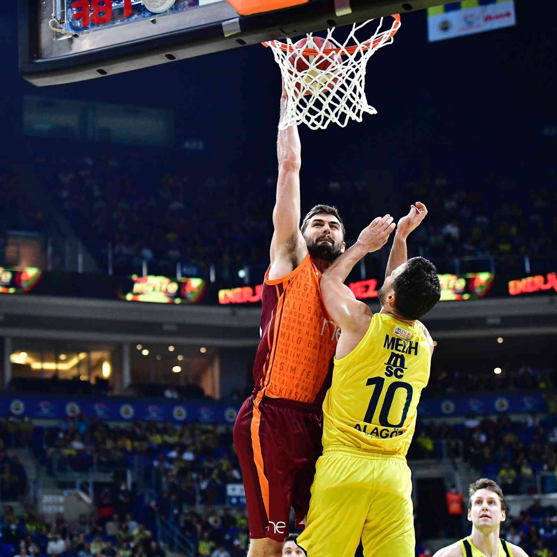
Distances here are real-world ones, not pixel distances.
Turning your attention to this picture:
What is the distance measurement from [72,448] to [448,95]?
61.3 ft

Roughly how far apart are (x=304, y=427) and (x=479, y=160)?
2701cm

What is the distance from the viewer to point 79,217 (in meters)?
26.1

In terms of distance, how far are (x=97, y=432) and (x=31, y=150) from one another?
11909mm

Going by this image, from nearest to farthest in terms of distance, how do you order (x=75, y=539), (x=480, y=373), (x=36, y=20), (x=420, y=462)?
1. (x=36, y=20)
2. (x=75, y=539)
3. (x=420, y=462)
4. (x=480, y=373)

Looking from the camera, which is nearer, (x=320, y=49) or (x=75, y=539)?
(x=320, y=49)

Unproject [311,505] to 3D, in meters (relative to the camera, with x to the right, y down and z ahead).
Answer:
(0.18, 1.20, 4.50)

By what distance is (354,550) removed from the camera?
438 cm

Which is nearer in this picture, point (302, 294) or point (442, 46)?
point (302, 294)

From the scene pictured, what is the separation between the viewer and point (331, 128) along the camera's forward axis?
30.1 m

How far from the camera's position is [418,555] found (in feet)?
57.2

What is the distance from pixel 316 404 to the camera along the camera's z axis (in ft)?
16.0

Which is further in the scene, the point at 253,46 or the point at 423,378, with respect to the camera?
the point at 253,46

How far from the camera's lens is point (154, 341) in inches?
1029

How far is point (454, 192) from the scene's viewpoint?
29375 mm

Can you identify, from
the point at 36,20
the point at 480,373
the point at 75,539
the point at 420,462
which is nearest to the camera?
the point at 36,20

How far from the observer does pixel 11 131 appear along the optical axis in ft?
96.0

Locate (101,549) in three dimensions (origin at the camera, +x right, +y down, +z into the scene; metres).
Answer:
(-3.44, 5.27, 16.48)

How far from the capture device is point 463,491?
20.3 meters

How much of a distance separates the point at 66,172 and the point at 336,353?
24680 mm

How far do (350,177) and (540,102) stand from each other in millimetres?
7463

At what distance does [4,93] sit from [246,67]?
889cm

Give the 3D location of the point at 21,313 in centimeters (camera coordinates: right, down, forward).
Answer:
(-719, 97, 2367)
